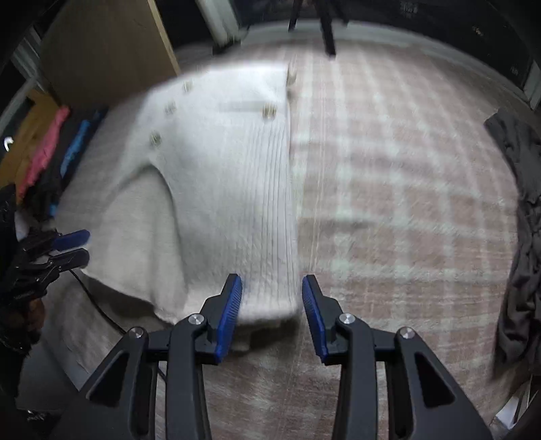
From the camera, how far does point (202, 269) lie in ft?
0.41

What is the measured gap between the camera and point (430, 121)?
0.16 m

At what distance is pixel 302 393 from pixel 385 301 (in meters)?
0.08

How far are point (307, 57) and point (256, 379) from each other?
40.9 cm

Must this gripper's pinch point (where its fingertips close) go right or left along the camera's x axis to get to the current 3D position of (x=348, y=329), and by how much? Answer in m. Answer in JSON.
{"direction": "right", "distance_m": 0.029}

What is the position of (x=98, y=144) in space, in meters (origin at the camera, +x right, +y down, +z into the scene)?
(-0.369, -0.177, 0.311)

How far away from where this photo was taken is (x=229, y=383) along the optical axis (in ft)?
0.37

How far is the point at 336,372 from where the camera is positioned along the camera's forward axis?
101 mm

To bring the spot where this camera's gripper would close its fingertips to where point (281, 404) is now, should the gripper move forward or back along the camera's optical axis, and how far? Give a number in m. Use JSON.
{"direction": "back", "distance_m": 0.029}

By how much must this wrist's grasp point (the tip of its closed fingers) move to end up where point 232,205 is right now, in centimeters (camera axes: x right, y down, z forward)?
(-2.5, -5.0, 0.3)

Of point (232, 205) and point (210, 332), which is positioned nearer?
point (210, 332)

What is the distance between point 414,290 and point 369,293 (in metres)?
0.03

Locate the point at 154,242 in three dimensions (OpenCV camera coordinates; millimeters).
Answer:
(-88, 12, 142)

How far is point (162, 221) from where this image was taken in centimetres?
14.6

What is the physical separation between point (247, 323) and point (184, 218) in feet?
0.26

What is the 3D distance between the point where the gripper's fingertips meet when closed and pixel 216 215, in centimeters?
5.6

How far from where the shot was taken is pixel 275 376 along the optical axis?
109 mm

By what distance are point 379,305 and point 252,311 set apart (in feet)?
0.26

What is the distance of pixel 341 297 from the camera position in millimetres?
119

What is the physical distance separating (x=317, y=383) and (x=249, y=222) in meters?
0.11

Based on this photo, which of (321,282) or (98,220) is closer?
(321,282)

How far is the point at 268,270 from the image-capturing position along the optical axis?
0.391ft

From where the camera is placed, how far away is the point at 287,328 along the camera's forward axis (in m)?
0.12

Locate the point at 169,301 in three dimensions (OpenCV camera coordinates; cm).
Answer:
(-6.6, 5.0, 12.1)

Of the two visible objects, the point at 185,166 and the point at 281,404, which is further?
the point at 185,166

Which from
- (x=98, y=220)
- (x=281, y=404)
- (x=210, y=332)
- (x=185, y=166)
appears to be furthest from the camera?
(x=98, y=220)

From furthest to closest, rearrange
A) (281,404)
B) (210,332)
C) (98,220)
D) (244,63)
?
(244,63) > (98,220) > (281,404) > (210,332)
